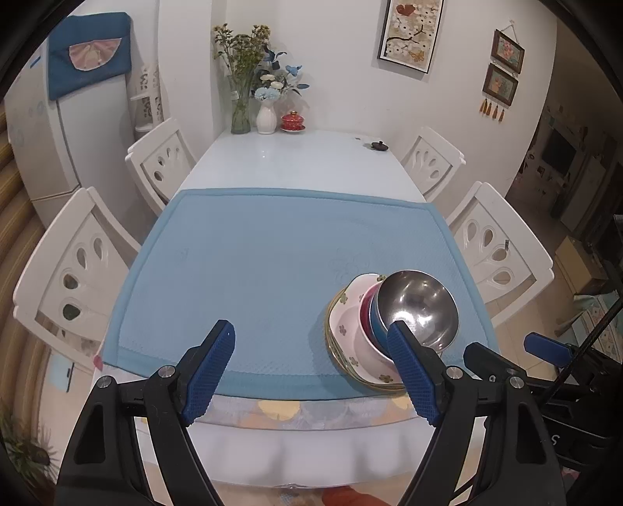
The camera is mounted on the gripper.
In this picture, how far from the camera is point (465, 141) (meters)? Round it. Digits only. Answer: 0.97
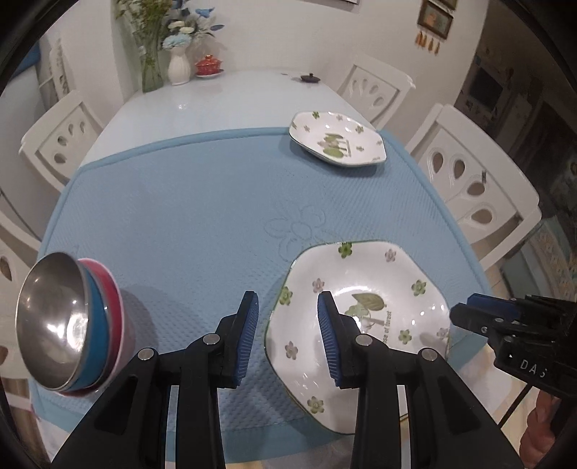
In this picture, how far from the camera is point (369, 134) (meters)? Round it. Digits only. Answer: 0.39
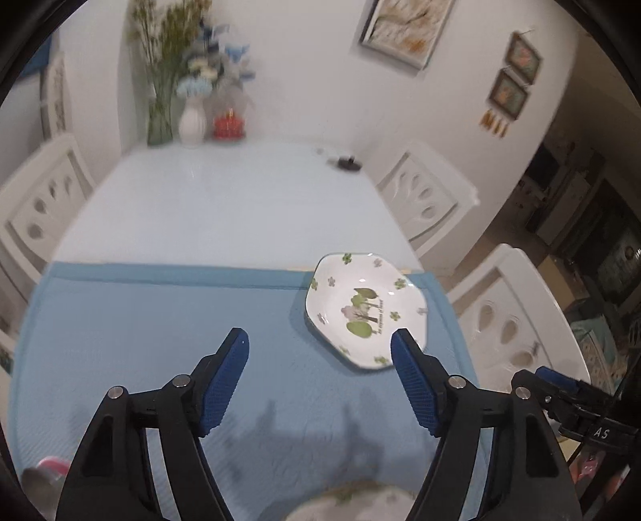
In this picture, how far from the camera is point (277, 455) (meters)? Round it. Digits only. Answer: 0.19
